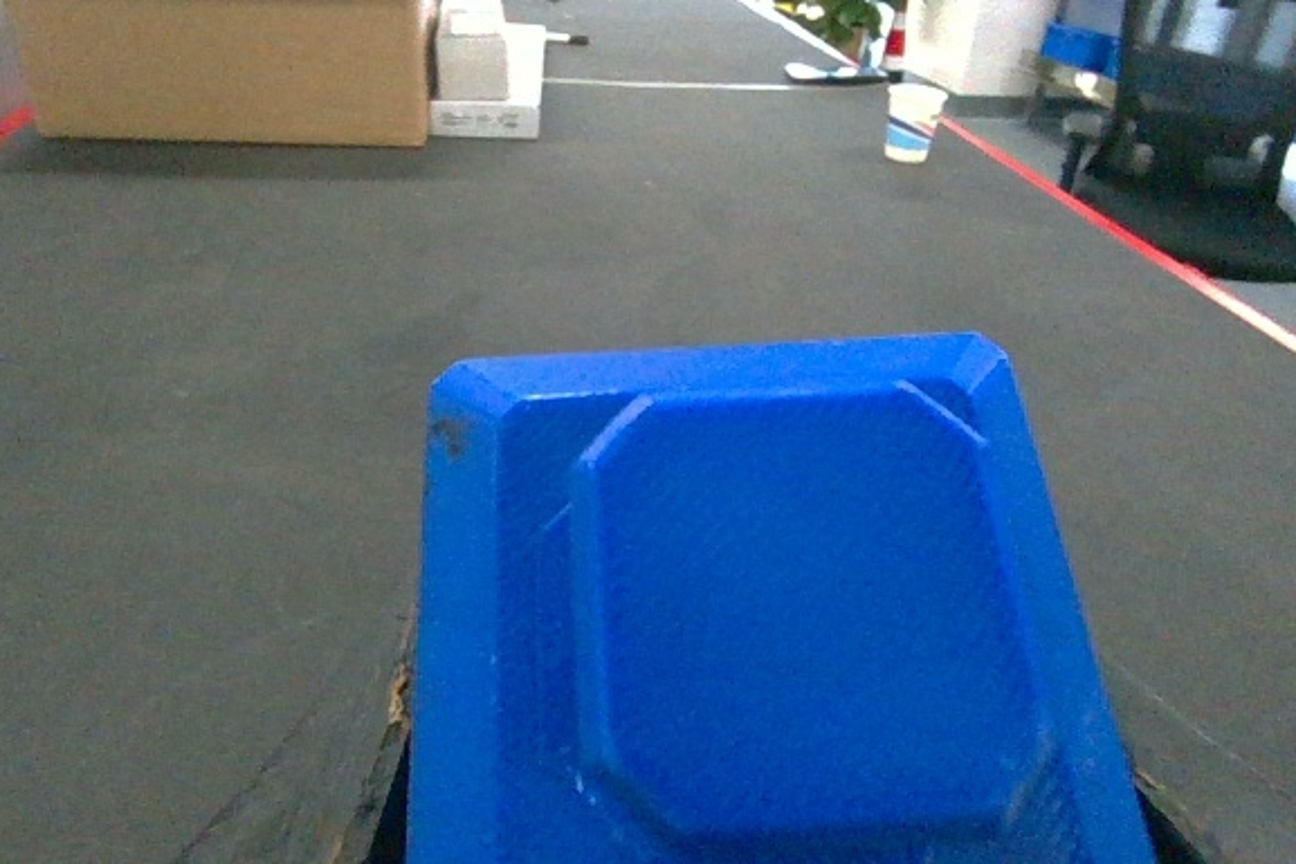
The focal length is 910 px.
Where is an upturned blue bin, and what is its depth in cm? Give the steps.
Position in the image: (767, 607)
Opposite edges: (421, 598), (1079, 598)
Apparent size = 1079 - 421 = 658 px
True size ≈ 4.8 cm
Distance = focal length · true size / apparent size = 910 · 4.8 / 658 = 6.6 cm
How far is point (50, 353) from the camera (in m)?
0.673
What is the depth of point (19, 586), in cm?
46.8
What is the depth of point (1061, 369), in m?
0.738
